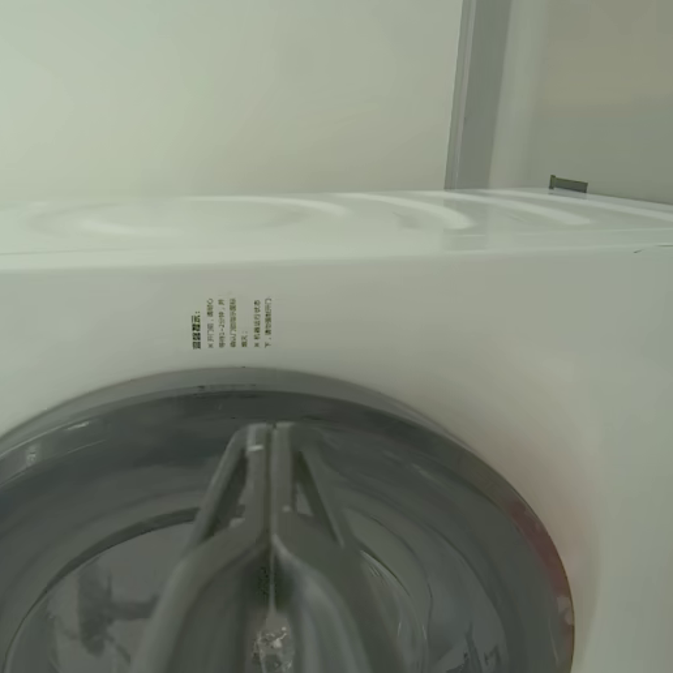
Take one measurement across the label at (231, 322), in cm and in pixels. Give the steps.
Real span ≈ 4.7 cm
Edge pixels: (189, 322), (274, 322)
Span in pixels = 274 − 189 = 85 px
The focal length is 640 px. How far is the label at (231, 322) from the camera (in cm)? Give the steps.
Distance = focal length × real span / span in pixels = 640 × 4.7 / 85 = 35.4 cm
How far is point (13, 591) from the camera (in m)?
0.393
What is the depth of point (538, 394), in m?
0.410
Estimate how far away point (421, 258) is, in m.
0.364
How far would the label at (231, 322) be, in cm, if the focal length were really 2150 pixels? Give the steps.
Distance = focal length × real span / span in pixels = 2150 × 4.7 / 85 = 118.9 cm
